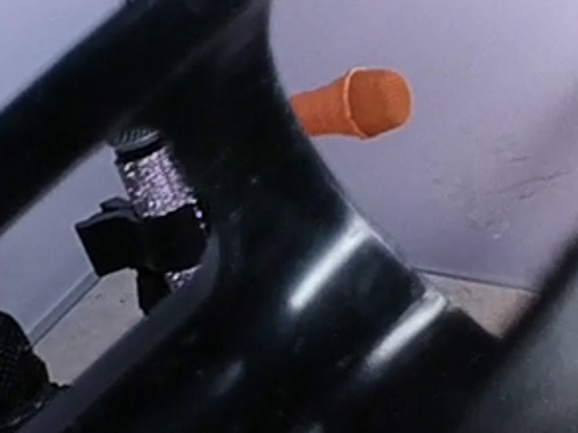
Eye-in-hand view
what is the distance from camera to the surface at [412, 256] minus the distance to the surface at [109, 86]
[mm] Number only.
Answer:
985
Taking depth into account, what's the distance between the surface at [446, 10] and the surface at [230, 305], in mm? Number only.
Answer:
845
The surface at [446, 10] is how far from the camera, in mm? Number only.
Answer:
853
What is the depth value of the surface at [230, 305], in mm? Number only.
Answer:
80
Okay, the surface at [12, 250] versus the surface at [462, 169]: which one's closer to the camera?
Answer:
surface at [12, 250]
How much distance separates the camera from the surface at [386, 2], in mm? Number only.
Answer:
874
